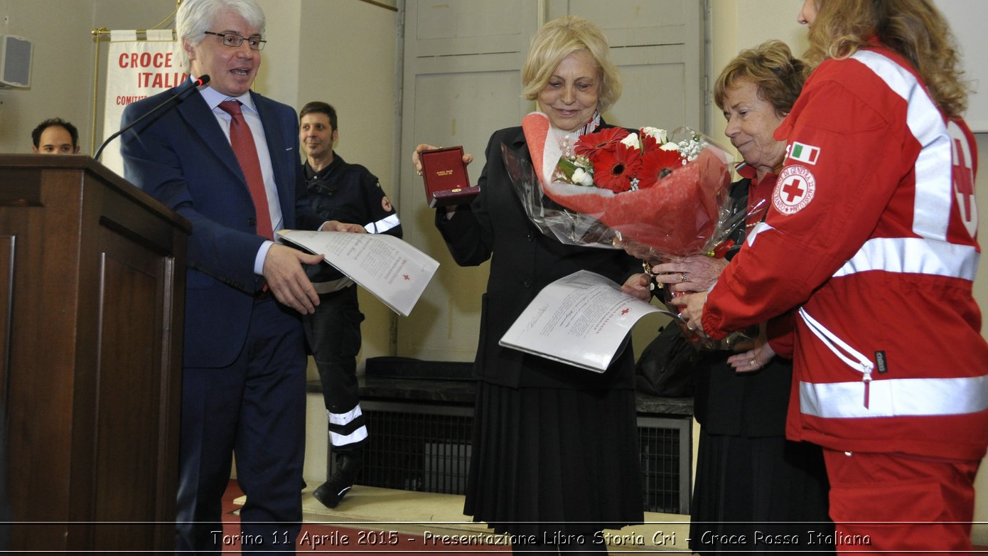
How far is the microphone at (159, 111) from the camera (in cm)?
226.0
